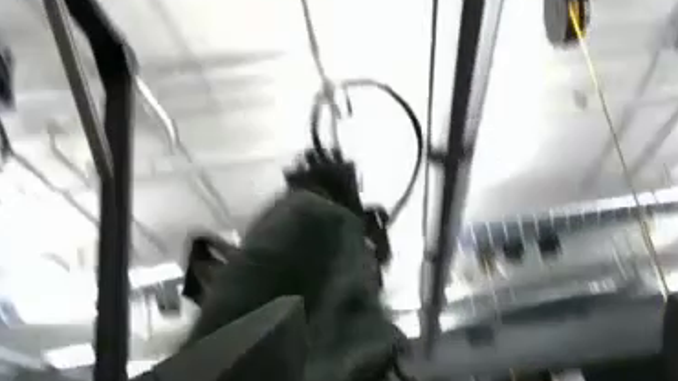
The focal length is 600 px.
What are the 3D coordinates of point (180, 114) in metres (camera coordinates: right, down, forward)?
(-0.955, -0.462, 3.815)

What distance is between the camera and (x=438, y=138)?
255.1cm

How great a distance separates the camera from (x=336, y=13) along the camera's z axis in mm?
3012

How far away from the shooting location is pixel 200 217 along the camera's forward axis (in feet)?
16.32

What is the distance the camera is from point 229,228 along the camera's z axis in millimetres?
5229

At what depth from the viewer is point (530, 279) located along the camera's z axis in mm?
6076

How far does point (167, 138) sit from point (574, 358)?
4.50 metres

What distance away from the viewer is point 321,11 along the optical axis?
9.888 ft

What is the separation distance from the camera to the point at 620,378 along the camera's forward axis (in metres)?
5.80

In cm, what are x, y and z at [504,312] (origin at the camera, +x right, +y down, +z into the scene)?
(179.8, 131.9, 615.3)

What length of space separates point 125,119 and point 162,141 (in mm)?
3154

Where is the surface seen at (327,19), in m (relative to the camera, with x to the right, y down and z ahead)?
(-0.048, -0.862, 3.055)

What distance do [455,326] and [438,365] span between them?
0.45 meters

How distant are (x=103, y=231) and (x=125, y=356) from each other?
0.19 metres

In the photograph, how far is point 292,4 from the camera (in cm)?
296.2

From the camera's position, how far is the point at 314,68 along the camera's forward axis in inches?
135.72

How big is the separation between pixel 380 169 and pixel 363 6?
1.64m
